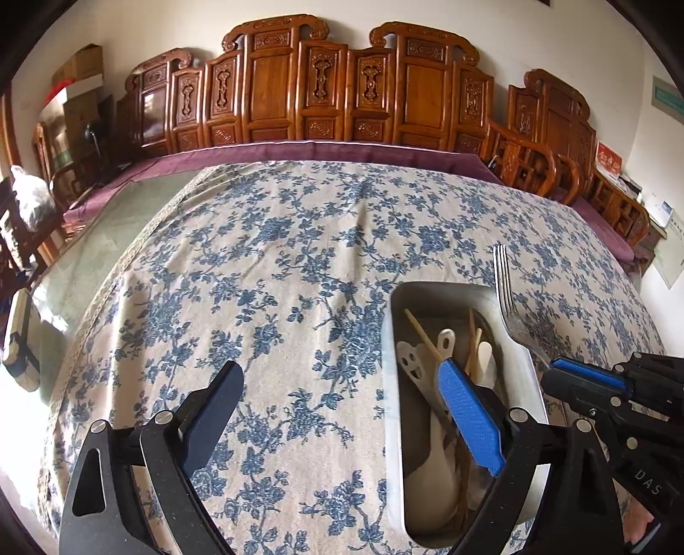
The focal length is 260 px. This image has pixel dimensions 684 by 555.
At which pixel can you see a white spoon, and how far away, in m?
[432,461], 0.148 m

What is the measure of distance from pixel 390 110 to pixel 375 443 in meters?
1.215

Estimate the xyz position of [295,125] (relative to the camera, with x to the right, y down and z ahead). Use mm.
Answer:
(-210, -752, 1011)

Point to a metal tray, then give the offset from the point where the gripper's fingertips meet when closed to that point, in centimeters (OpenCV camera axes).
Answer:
(391,340), offset (3.6, 0.1, 5.3)

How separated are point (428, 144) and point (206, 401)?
1269mm

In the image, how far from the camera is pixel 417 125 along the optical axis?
0.982m

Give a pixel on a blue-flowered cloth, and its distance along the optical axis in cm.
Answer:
(278,256), 32.0 cm

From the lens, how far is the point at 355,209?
1.300 ft

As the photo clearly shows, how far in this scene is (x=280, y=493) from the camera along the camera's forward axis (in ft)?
0.485

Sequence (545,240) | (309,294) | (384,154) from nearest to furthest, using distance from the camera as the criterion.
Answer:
(309,294) → (545,240) → (384,154)

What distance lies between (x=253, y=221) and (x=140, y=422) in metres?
0.311

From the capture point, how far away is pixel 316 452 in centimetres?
17.3

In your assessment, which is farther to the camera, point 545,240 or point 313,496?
point 545,240

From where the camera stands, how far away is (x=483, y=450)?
67mm

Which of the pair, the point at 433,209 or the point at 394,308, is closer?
the point at 394,308

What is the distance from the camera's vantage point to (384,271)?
0.309 metres

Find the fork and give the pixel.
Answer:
(507, 295)

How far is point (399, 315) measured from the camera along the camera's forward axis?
231 millimetres

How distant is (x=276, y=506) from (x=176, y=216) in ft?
1.503

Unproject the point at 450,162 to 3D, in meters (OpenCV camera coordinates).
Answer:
(0.442, -0.521, 0.911)

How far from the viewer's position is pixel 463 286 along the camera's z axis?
0.738 feet
